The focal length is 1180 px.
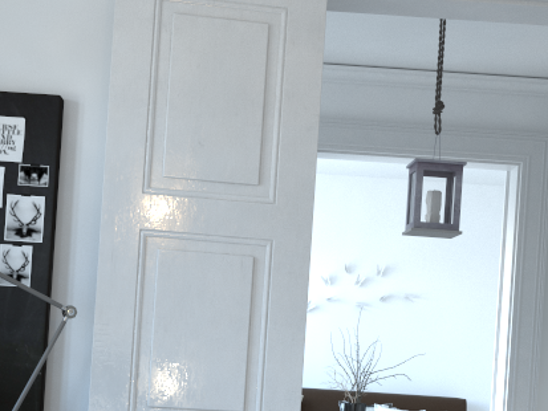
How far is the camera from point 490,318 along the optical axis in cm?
1080

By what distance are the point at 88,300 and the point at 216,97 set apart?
0.77m

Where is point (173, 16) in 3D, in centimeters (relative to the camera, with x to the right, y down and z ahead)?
(-31, -58, 377)

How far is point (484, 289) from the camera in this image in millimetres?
10831

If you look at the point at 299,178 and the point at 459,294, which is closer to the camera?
the point at 299,178

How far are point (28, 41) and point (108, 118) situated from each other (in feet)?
1.44

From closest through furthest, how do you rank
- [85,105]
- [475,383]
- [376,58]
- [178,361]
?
[178,361], [85,105], [376,58], [475,383]

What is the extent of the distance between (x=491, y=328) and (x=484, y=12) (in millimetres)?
7095

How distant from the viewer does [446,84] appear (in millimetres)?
6934

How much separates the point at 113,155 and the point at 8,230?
16.8 inches

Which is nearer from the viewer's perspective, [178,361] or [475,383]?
[178,361]

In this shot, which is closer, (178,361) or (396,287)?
(178,361)

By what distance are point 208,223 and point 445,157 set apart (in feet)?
11.2

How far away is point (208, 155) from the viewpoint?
12.2ft

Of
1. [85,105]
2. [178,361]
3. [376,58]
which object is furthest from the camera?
[376,58]

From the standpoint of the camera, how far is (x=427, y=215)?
17.1ft

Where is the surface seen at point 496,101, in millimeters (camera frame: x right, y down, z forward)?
(1300, -600, 6988)

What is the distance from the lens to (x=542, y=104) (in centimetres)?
699

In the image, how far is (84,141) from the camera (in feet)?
12.7

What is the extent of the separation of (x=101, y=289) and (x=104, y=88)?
69cm

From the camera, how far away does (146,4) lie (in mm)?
3753

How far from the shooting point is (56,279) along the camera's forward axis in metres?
3.81

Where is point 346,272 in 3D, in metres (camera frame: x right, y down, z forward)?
(0.67, 0.62, 10.82)
